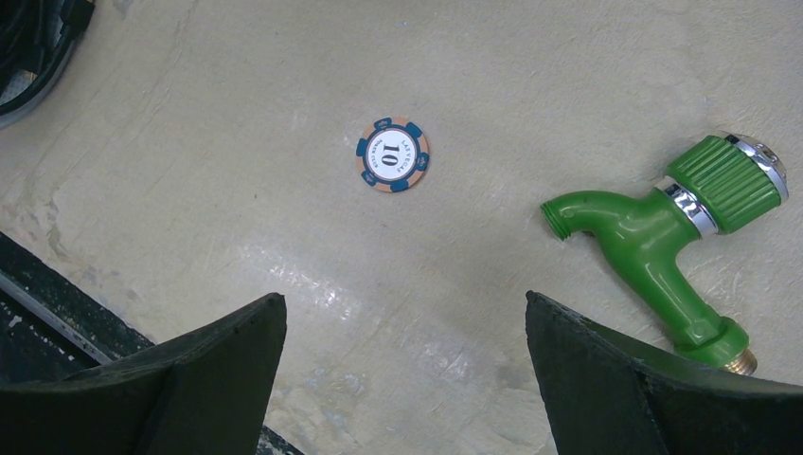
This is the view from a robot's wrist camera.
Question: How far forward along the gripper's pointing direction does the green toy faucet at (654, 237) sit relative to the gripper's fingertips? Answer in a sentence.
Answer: The gripper's remaining advance to be level with the green toy faucet at (654, 237) is 3 cm.

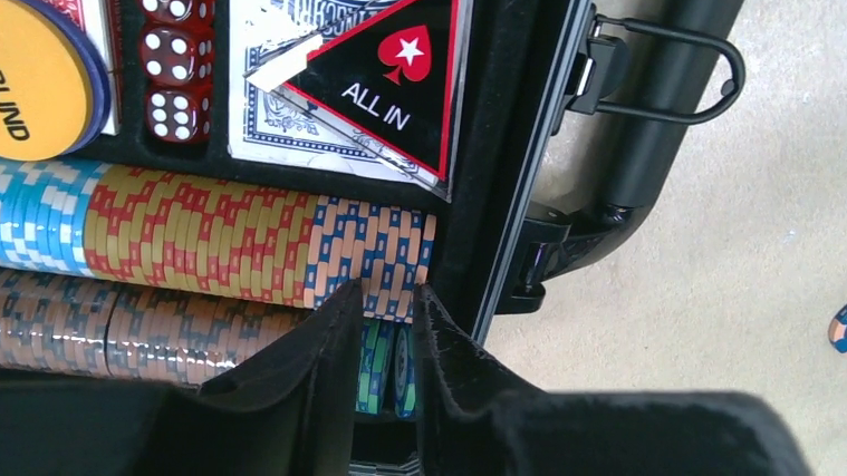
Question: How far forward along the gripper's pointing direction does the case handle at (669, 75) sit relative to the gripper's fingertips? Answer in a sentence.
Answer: The gripper's remaining advance to be level with the case handle at (669, 75) is 5 cm.

